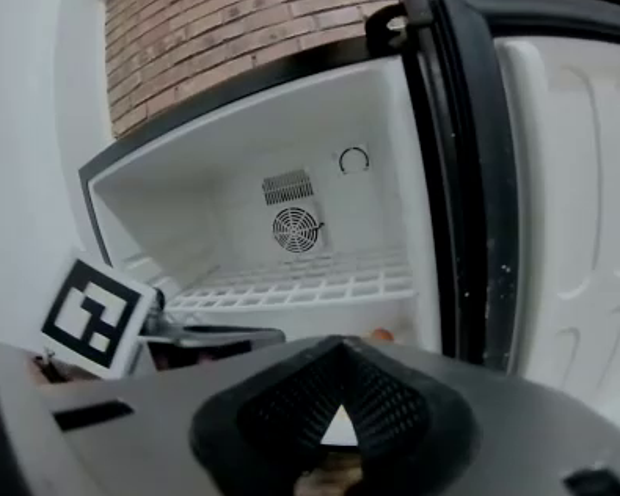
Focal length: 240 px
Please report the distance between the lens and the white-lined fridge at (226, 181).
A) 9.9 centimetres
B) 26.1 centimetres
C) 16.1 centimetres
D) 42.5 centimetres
D) 42.5 centimetres

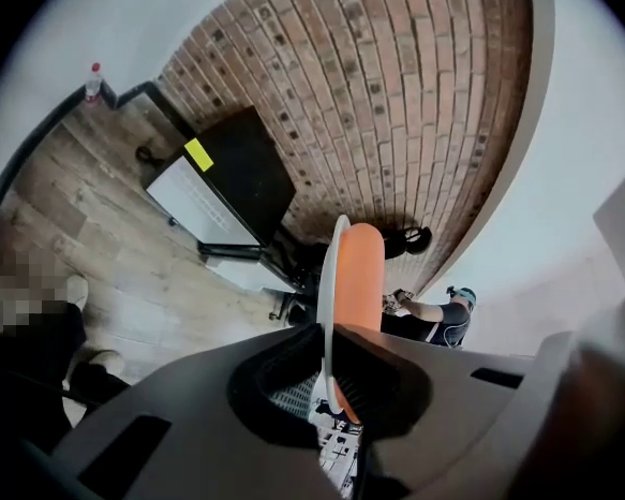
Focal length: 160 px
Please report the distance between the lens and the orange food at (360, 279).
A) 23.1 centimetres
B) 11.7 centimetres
B) 11.7 centimetres

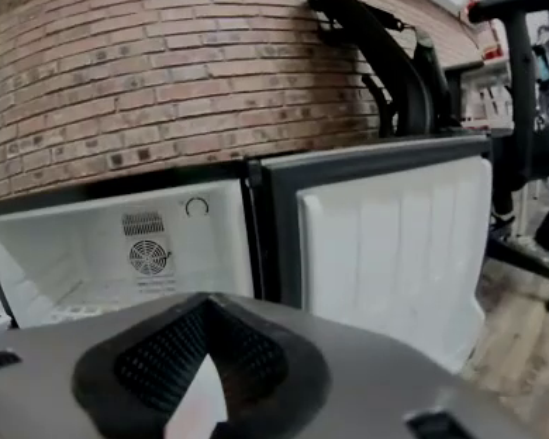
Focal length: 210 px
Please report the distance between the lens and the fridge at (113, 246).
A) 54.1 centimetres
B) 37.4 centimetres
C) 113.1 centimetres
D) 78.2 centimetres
B) 37.4 centimetres

